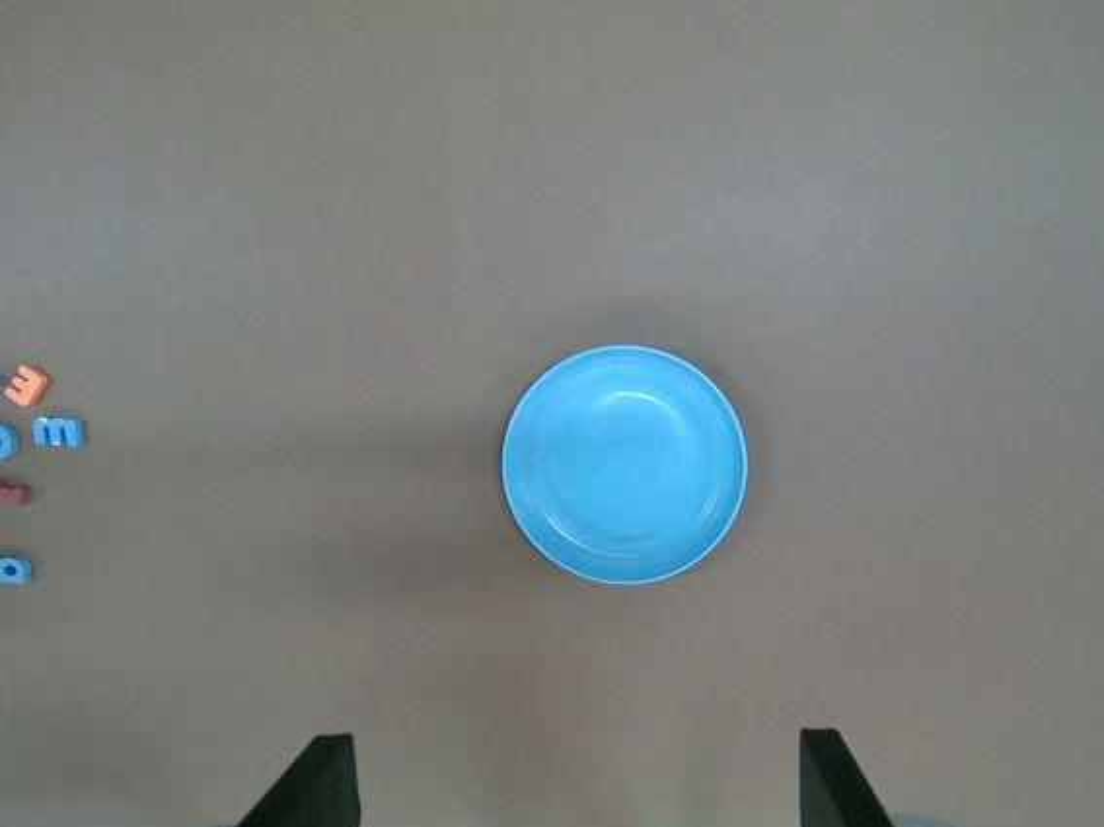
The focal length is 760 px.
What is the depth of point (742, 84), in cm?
56.8
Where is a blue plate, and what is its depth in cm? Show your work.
Pixel: (625, 456)
Edge pixels: (503, 465), (746, 465)
Apparent span = 746 - 503 = 243 px
Actual span ≈ 19.7 cm
Distance = focal length × actual span / apparent span = 760 × 19.7 / 243 = 61.6 cm
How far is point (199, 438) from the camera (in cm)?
63.8
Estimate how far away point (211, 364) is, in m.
0.625
